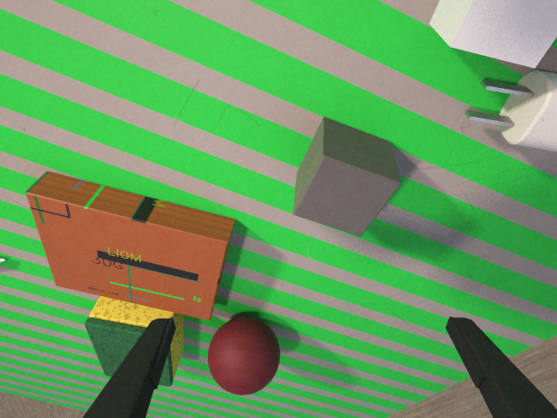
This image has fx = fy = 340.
From the fingertips, the distance to the plug comes to 11.7 cm.
The approach depth from the fingertips to the block at 345,178 is about 5.5 cm.
In this image, the box at 130,245 sits on the gripper's left.
Compared with the fingertips, the ball sits off to the side by 3.4 cm to the left.
To be level with the sponge at 124,329, the gripper must still advance 9.3 cm.
Counting only the direction the gripper points, the ball is ahead of the jaw tips by 8.2 cm.
